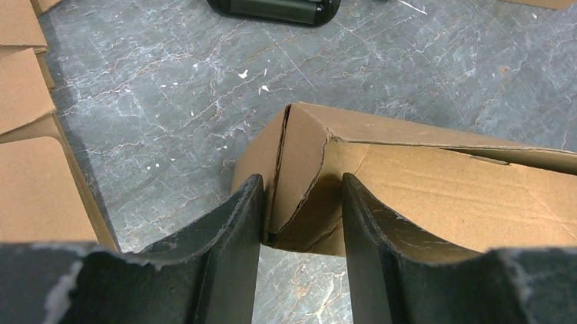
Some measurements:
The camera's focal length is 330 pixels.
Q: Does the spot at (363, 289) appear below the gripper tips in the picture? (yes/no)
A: yes
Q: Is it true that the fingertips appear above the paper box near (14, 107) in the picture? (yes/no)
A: no
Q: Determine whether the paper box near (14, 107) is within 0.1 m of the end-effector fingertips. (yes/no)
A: no
